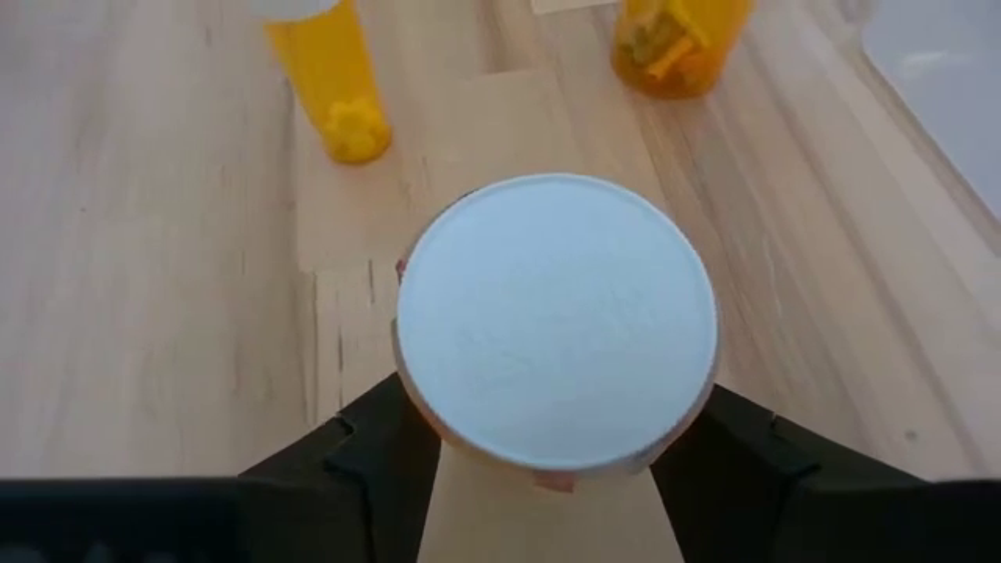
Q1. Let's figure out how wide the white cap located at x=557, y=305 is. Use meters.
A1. Approximately 0.043 m.

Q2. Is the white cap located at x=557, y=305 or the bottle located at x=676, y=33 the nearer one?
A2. The white cap.

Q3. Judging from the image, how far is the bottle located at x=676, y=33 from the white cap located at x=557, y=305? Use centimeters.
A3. Approximately 12.4 cm.

